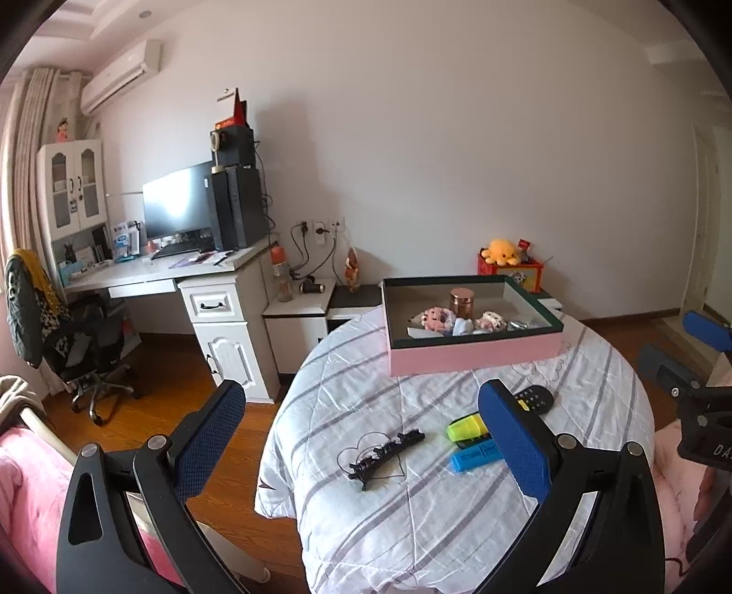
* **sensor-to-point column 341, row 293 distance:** 1.45m
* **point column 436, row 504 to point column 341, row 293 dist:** 1.28m
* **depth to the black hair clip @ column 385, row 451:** 0.26m
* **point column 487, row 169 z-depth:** 1.26m
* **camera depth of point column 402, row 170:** 1.29m
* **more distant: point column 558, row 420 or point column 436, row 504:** Point column 558, row 420
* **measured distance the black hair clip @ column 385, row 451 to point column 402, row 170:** 1.33m
